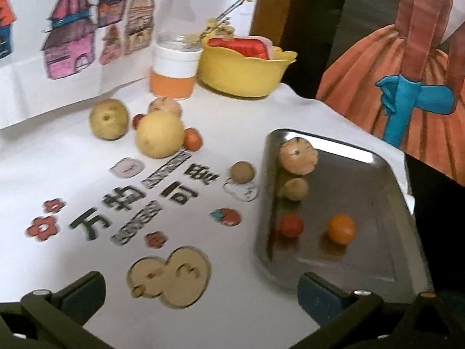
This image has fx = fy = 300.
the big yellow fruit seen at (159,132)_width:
6 centimeters
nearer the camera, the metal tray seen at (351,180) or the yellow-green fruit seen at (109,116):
the yellow-green fruit
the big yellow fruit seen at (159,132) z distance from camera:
33 centimeters
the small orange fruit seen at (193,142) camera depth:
38 centimeters
